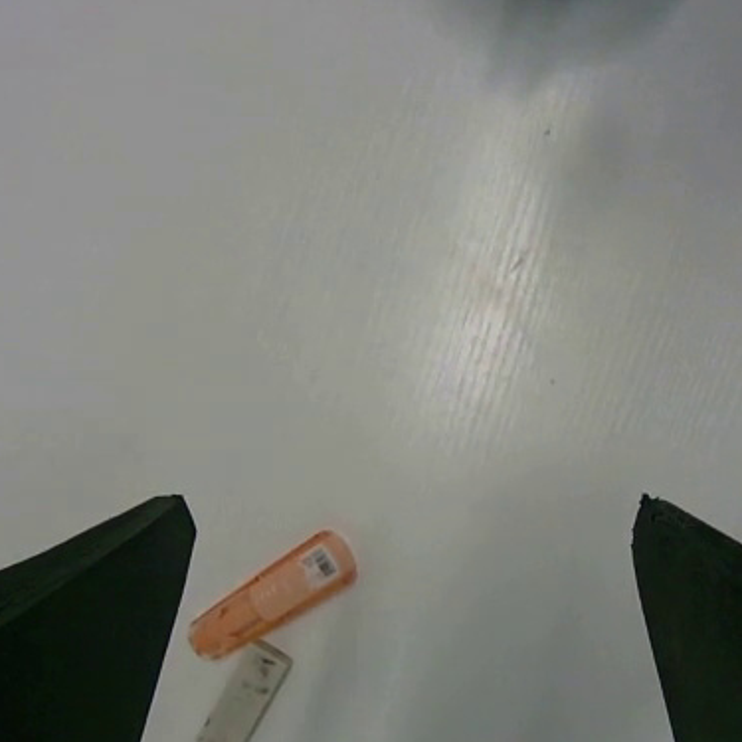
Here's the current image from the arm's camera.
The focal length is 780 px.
(1) how far left-right is the orange stick located at 274,596 relative to the hand
(Unit: inches) Round it. Reply in plain English.
Solution: For the fingers to line up with the orange stick located at 274,596, the hand should shift 3 in to the left.
